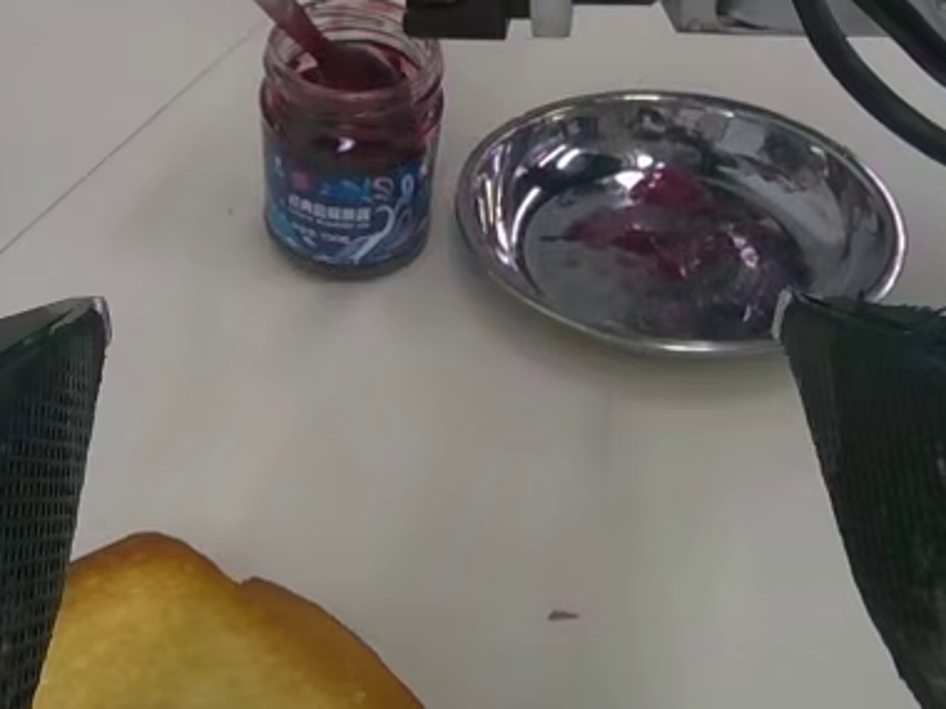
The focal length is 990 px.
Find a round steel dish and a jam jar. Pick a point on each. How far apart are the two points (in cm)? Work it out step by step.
Round steel dish: at (646, 217), depth ≈ 33.7 cm
Jam jar: at (352, 155), depth ≈ 29.2 cm
Gap in the image plane ≈ 10.1 cm
Depth gap = 33.7 - 29.2 = 4.5 cm
Total distance = sqrt(gap in the image plane^2 + depth gap^2) = sqrt(10.1^2 + 4.5^2) = 11.1 cm
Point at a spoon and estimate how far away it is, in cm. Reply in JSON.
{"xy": [347, 68], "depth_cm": 29.6}
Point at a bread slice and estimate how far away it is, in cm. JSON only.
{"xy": [207, 702], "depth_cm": 19.8}
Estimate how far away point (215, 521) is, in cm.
26.0
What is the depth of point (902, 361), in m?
0.079
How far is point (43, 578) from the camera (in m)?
0.082
